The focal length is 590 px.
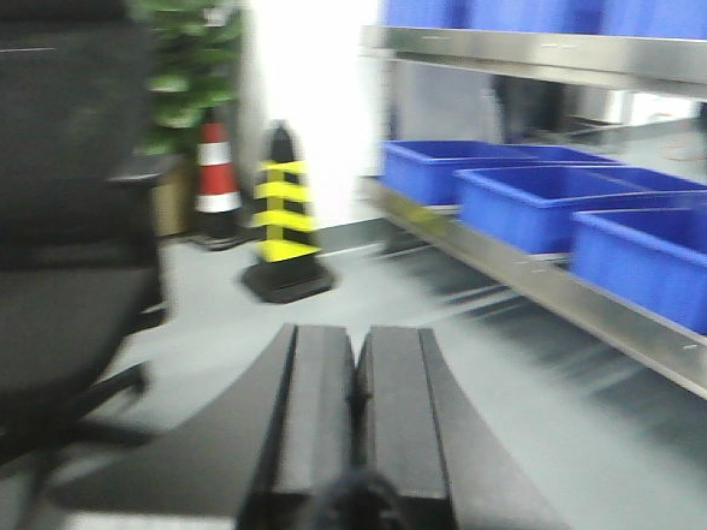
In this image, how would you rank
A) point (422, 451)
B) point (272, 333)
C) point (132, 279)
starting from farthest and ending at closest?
1. point (272, 333)
2. point (132, 279)
3. point (422, 451)

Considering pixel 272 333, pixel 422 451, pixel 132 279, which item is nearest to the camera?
pixel 422 451

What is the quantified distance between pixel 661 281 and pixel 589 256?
0.19 meters

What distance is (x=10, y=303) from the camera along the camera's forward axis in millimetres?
1145

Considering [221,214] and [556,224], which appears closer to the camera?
[556,224]

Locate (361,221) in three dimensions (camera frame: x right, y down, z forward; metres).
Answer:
(0.030, -0.168, 2.285)

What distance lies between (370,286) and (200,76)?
3.189ft

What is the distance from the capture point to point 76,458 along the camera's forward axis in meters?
1.35

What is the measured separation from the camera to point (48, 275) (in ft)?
4.21

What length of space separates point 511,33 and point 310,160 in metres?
0.94

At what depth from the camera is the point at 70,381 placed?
2.967 feet

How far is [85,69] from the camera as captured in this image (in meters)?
1.20

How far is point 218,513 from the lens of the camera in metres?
0.06

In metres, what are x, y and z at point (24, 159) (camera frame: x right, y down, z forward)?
(-0.697, -0.225, 1.249)

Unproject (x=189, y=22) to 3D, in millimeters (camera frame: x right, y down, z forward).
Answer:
(-573, -849, 2041)

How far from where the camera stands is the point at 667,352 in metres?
1.26

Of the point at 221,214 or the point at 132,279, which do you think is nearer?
the point at 132,279

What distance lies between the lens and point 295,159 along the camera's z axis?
190.6cm

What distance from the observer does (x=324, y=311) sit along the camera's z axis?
1.90 metres

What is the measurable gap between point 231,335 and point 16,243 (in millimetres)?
635

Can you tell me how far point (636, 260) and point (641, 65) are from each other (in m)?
0.40

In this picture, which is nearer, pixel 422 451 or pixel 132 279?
pixel 422 451

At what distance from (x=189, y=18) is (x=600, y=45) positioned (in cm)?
142.1
